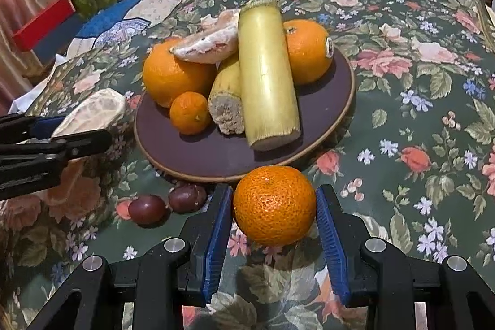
If rows were numbered upward starting from the bottom edge, which of the long yellow-green fruit @ (271, 113) or the tangerine @ (273, 200) would be in a higher-numbered row? -> the long yellow-green fruit
Is `depth(the tangerine @ (273, 200)) - depth(the long yellow-green fruit @ (271, 113))` negative or positive? -> negative
